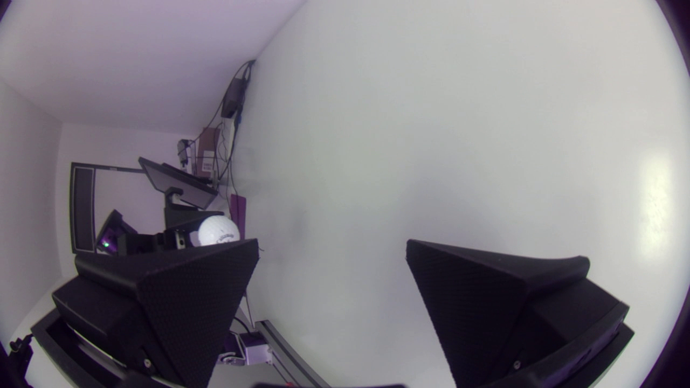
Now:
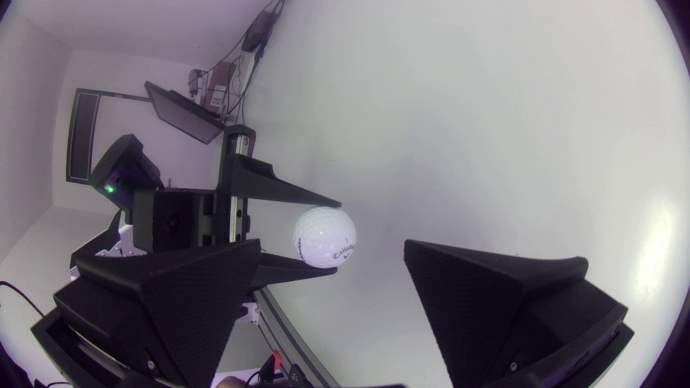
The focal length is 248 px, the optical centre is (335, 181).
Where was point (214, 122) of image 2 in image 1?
[207, 189]
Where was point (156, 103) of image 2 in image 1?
[150, 174]
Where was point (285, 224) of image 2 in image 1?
[281, 271]
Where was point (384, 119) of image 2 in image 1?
[339, 169]
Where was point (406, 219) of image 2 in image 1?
[367, 247]
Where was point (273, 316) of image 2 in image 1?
[284, 353]
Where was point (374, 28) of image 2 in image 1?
[322, 88]
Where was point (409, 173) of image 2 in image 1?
[363, 210]
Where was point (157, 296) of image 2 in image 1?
on the gripper
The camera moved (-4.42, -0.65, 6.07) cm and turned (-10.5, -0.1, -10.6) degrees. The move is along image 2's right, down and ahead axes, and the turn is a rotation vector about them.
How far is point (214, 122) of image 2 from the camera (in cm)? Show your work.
Match in image 1: (207, 189)
Lens distortion: too large to triangulate
Depth by eye ≈ 83.7 cm
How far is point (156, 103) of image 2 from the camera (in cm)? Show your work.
Match in image 1: (150, 174)
Lens distortion: too large to triangulate
Depth by eye ≈ 84.6 cm
